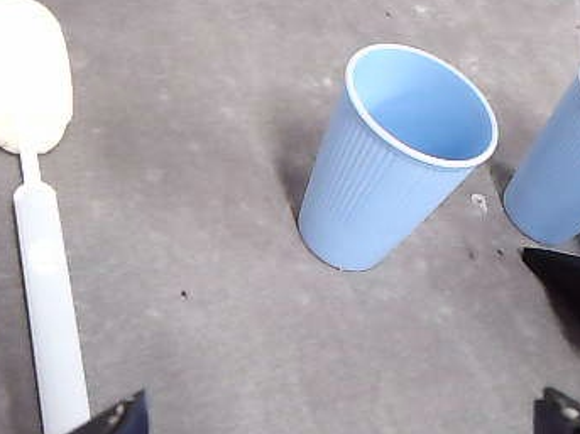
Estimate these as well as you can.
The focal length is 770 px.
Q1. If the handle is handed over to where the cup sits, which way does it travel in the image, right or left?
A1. right

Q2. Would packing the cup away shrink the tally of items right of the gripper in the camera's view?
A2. yes

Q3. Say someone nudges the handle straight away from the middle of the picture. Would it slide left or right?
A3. left

